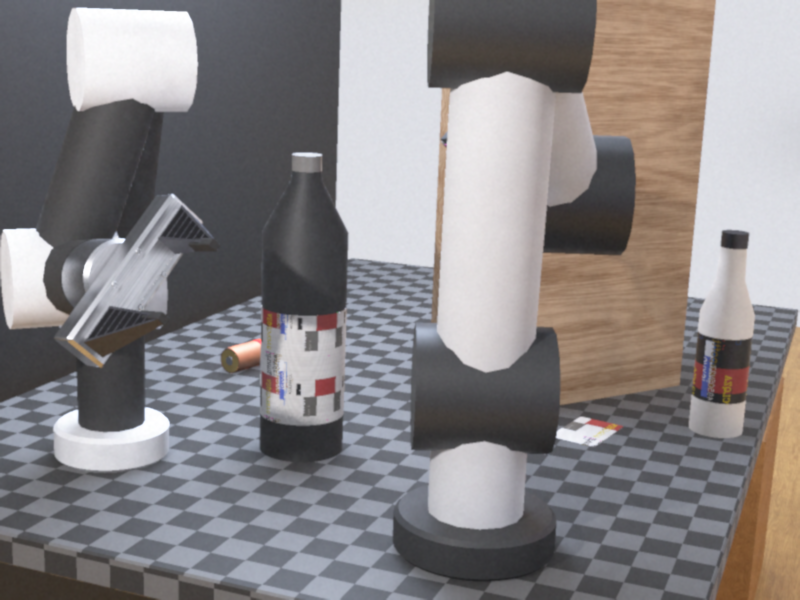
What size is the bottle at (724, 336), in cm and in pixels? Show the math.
Real size ≈ 23.4 cm
Edges: (714, 436), (736, 230)
Size in the image = √((736 − 714)² + (436 − 230)²) = 207 px
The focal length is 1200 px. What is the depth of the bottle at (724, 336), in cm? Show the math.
Distance from the camera = focal length × real size ÷ size in the image = 1200 × 23.4 ÷ 207 = 135.7 cm
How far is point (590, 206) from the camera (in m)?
1.04
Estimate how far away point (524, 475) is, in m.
1.02
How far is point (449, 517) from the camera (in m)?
1.01
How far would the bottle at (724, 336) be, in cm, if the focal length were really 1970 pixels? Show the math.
Distance from the camera = focal length × real size ÷ size in the image = 1970 × 23.4 ÷ 207 = 222.7 cm
